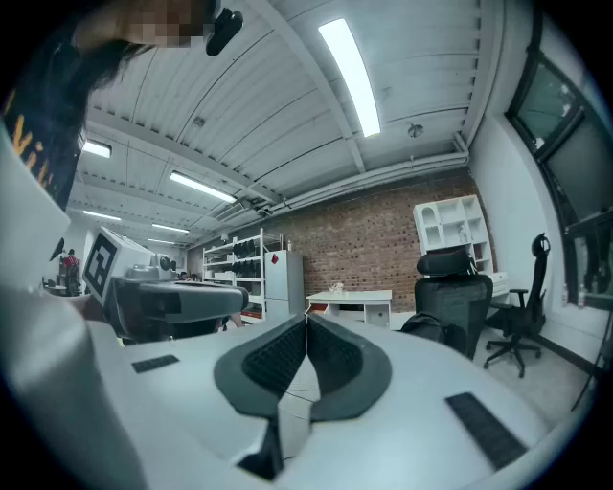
What's the camera depth reading for the point at (230, 187), in m? Tell me briefly.

The camera is 2.60 m from the point at (230, 187).

Tell me how far into the scene the point at (305, 224) sits, measured from the camera. In m, please. Tell me briefly.

2.96 m from the camera.

Distance of the point at (376, 193) from the lens, in m? Tell me briefly.

2.27 m from the camera.

What's the range from the camera to the point at (349, 246), in m? Tell me briefly.

About 2.42 m from the camera.

Which is farther away in this picture, the point at (327, 139) or the point at (273, 195)? Tell me briefly.

The point at (273, 195) is more distant.

What's the distance to the point at (415, 144) from the camera position, in m? Tell me briefly.

I'd estimate 1.66 m.

